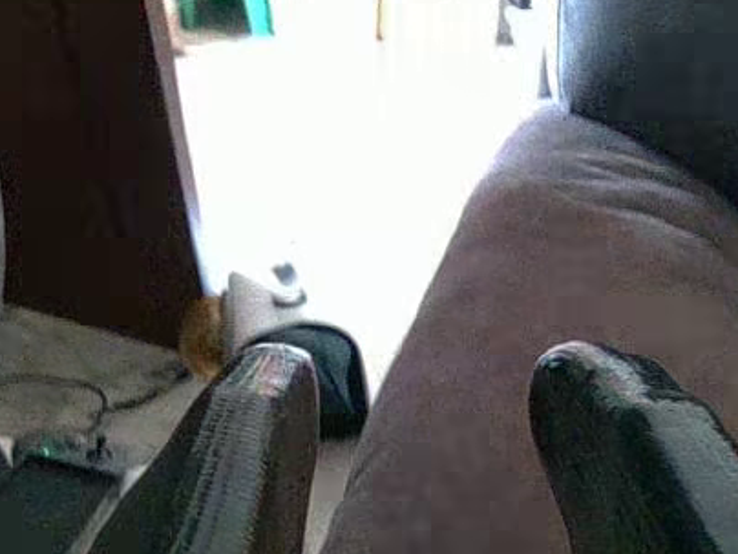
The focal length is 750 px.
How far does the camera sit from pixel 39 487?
1.858 feet

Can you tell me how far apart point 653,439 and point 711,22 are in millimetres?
639

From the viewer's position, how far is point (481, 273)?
1.568ft

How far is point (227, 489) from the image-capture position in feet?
0.212

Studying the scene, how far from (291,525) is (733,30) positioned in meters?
0.652

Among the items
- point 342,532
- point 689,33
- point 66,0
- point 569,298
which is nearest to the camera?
point 342,532

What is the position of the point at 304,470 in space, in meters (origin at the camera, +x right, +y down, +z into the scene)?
(-0.008, 0.024, 0.091)

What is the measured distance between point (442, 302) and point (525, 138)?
27.0 cm

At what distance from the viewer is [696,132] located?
2.073ft

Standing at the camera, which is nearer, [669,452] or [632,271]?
[669,452]

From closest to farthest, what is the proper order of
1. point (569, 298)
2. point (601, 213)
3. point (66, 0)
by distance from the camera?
point (569, 298) < point (601, 213) < point (66, 0)

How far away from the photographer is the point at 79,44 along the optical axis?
93.9cm

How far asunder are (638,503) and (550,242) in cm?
44.4

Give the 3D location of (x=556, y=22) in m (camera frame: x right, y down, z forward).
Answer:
(0.176, -0.238, 0.708)

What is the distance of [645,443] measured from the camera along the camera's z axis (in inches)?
2.76

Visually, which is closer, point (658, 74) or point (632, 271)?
point (632, 271)

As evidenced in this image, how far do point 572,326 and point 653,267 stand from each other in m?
0.101

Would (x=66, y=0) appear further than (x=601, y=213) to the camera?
Yes

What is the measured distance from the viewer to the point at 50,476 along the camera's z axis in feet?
1.901

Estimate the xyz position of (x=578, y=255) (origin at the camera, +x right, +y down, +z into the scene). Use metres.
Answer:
(0.137, -0.013, 0.484)

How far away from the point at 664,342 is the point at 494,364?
0.331 ft

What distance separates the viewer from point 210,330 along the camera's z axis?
1.033 metres

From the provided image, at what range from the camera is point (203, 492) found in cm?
6.4
